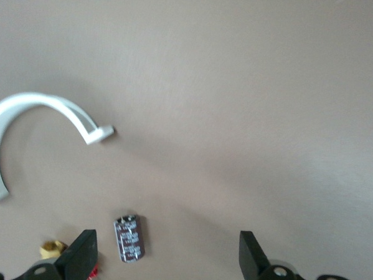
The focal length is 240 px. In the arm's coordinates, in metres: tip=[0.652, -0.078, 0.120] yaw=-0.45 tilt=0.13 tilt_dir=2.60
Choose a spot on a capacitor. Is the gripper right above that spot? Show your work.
Capacitor: pixel (129, 239)
Where the gripper would land: (188, 197)
Gap right in the picture ≈ -0.067 m
Gap up in the picture ≈ -0.045 m
Picture right, in the arm's axes = (cos(yaw), sin(yaw)) = (cos(-0.45), sin(-0.45)) = (0.900, -0.435)
Picture up, in the arm's axes = (-sin(yaw), cos(yaw)) = (0.435, 0.900)
Move = gap right * picture right + gap up * picture up = -0.067 * (0.900, -0.435) + (-0.045) * (0.435, 0.900) = (-0.080, -0.011) m
Target = tip + move = (0.652, -0.078) + (-0.080, -0.011) = (0.572, -0.089) m
Distance to move = sqrt((-0.080)^2 + (-0.011)^2) = 0.081 m
Lined up (within 0.02 m)? 0.081 >= 0.02, so no
